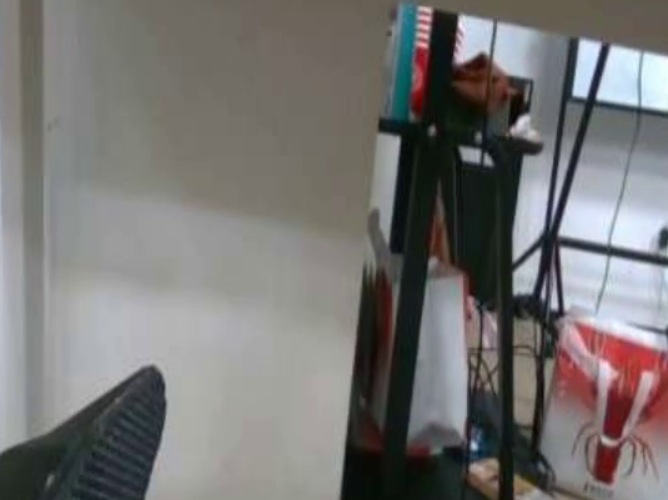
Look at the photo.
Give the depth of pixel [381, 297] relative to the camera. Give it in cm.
Estimated at 112.2 cm.
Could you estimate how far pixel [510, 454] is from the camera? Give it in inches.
I'd estimate 39.2 in.
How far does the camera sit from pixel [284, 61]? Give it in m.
Its depth is about 0.823 m.
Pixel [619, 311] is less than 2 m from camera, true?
no
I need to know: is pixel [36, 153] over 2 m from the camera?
no
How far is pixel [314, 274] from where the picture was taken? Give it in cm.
85.4 cm from the camera.
